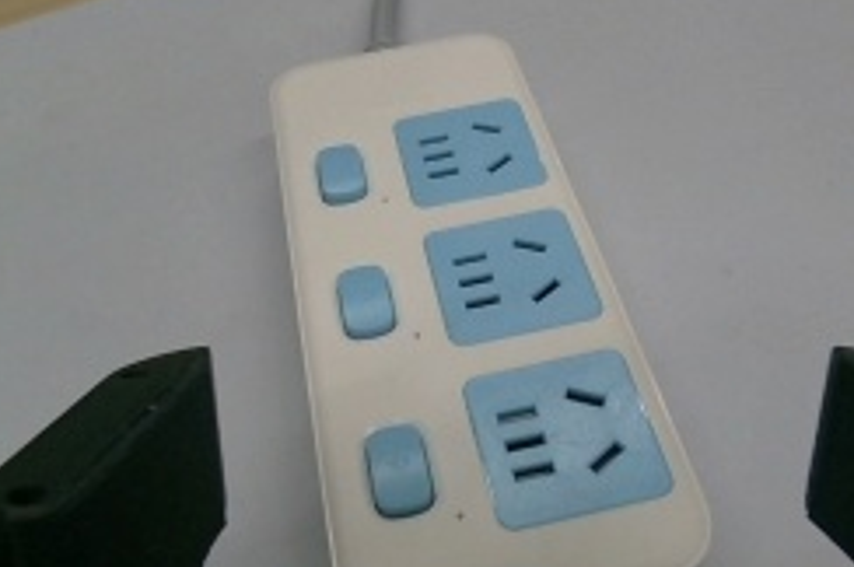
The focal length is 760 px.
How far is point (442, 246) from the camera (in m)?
0.175
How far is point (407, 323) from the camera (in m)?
0.165
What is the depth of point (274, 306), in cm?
20.7
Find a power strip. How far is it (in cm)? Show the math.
Location: (481, 337)
Edges: (310, 401), (634, 342)
Size in pixels = √((634 - 310)² + (401 - 342)²) = 329 px
Actual size ≈ 6.8 cm
Depth = focal length × actual size / size in pixels = 760 × 6.8 / 329 = 15.7 cm
